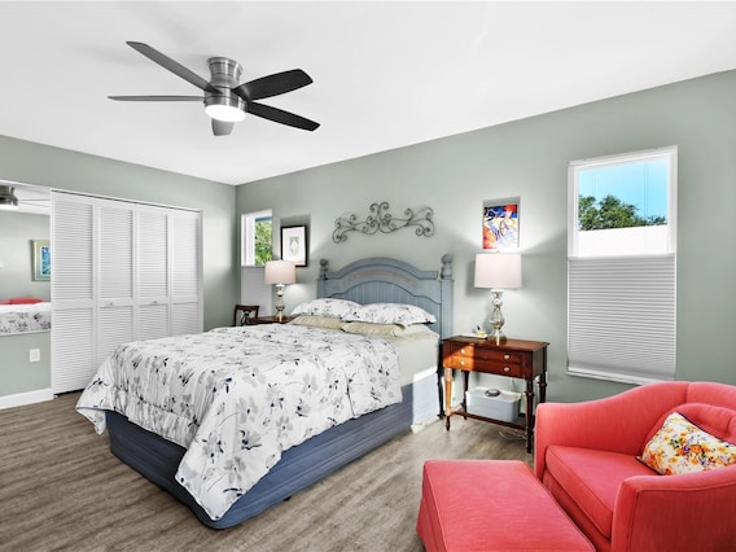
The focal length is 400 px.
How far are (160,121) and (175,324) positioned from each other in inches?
111

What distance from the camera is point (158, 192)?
5.27 metres

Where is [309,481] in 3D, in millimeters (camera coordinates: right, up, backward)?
(-359, -1262, -2469)

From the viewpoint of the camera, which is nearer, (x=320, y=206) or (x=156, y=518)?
(x=156, y=518)

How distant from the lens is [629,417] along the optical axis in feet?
6.42

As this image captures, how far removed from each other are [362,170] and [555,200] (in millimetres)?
2189

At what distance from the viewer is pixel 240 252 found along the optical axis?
20.0 ft

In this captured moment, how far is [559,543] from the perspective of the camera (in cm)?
133

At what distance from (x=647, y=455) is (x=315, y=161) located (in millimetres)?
4226

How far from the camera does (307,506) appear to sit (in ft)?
7.51

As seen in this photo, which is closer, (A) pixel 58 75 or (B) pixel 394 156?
(A) pixel 58 75

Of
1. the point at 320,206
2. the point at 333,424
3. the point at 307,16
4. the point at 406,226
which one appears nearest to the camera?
the point at 307,16

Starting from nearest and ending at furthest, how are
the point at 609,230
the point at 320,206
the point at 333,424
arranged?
the point at 333,424 < the point at 609,230 < the point at 320,206

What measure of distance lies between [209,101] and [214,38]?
0.36 metres

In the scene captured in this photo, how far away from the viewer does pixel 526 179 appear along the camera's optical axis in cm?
341

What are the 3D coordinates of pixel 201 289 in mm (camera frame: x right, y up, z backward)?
(-2338, -191, -5732)

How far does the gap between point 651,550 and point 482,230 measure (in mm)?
2733

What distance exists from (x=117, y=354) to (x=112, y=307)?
2228mm

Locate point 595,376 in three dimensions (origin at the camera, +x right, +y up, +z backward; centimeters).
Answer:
(178, -79, -305)

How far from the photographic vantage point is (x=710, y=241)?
260 cm

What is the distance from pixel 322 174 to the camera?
5002mm

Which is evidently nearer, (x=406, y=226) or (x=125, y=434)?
(x=125, y=434)

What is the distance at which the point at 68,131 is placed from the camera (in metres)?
3.92
